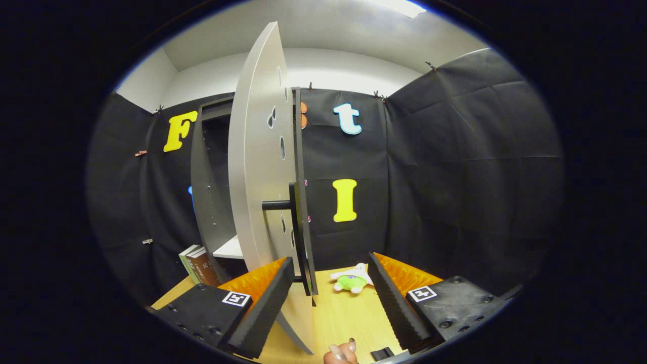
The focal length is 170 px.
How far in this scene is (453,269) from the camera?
58.4 cm

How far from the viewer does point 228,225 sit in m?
0.590

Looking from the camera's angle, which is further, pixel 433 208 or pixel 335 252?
pixel 335 252

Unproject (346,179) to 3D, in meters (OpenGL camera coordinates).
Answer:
(0.122, 0.065, -1.048)

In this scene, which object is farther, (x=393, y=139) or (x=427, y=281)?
(x=393, y=139)

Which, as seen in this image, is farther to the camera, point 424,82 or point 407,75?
point 407,75

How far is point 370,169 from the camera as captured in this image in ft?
3.532

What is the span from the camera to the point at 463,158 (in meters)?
0.553

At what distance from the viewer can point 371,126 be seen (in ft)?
3.516

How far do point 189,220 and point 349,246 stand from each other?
41.89 inches

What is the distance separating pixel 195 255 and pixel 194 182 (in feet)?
1.224

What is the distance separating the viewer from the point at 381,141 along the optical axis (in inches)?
42.75

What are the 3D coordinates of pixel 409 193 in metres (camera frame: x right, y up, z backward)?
(0.528, -0.039, -0.980)

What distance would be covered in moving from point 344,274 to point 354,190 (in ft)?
1.977

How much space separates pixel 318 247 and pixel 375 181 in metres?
0.634

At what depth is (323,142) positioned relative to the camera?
1.012 metres

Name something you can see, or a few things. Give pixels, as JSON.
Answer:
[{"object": "wooden table", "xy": [349, 318]}, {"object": "open cabinet door", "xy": [258, 167]}]

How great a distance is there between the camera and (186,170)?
712 millimetres
